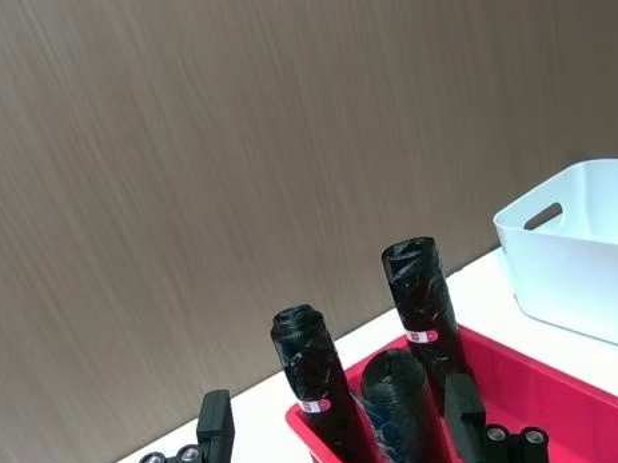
The distance from the camera to the spot at (431,218) exceeds that to the spot at (42,204) by nineteen centimetres.
The range from the camera to the spot at (526,70) is sixty-nine centimetres.
In camera coordinates, the spot at (438,148) has a depth of sixty-six centimetres.
The range from the camera to the spot at (430,167) is sixty-six centimetres.
The distance between the lens and the spot at (35,318) is fifty centimetres.
From the lens, the spot at (509,303) is about sixty-one centimetres away.
The vector from the spot at (509,303) to the spot at (438,148) has a length of twenty-one centimetres.
